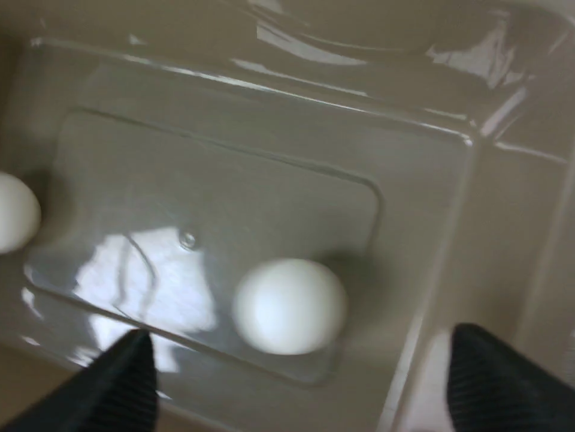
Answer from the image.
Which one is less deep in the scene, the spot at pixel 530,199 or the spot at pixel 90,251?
Closer: the spot at pixel 530,199
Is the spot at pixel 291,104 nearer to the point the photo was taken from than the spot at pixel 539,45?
No
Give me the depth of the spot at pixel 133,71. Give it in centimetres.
Around 28.1 cm.
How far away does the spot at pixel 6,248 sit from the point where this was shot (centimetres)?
That's 25.8 cm.
